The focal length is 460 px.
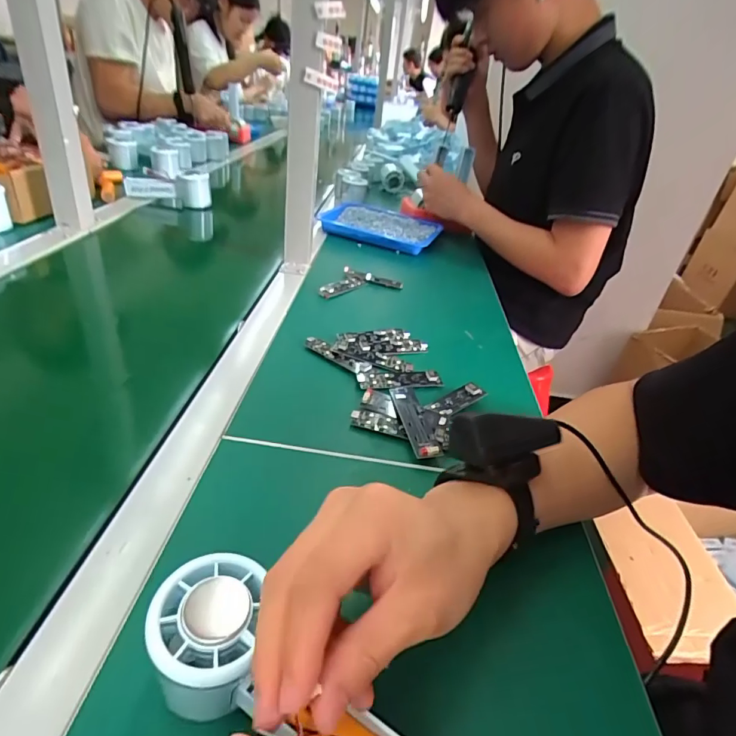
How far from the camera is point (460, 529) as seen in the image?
0.770ft

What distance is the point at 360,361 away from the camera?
19.92 inches

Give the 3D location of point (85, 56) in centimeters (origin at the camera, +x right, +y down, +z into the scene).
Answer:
(-77.4, -85.3, 128.8)

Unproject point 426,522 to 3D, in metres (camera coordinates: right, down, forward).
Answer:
(0.027, 0.072, 0.215)

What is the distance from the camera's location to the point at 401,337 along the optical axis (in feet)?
1.87

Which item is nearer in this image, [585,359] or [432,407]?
[432,407]

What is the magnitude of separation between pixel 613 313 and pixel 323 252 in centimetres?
105.4

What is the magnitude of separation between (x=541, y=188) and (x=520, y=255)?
146mm

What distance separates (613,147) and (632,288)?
2.807 feet

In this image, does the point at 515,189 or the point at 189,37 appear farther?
the point at 189,37

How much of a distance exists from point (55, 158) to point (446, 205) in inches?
25.45

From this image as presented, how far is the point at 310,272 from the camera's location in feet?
2.32

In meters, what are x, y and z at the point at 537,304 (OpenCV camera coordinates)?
(0.324, -0.121, 0.884)

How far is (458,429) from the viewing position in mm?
273

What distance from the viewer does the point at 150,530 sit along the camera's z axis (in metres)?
0.31

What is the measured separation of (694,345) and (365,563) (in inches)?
71.31

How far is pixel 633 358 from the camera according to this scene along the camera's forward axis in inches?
61.21

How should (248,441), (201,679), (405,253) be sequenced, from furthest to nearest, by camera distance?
(405,253), (248,441), (201,679)

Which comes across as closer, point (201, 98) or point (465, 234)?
point (465, 234)

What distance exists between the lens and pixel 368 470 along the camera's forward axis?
0.38 m

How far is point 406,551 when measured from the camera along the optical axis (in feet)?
0.67

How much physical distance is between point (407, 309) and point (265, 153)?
1471 mm

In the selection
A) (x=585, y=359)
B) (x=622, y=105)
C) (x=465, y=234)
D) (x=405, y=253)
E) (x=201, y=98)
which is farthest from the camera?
(x=585, y=359)
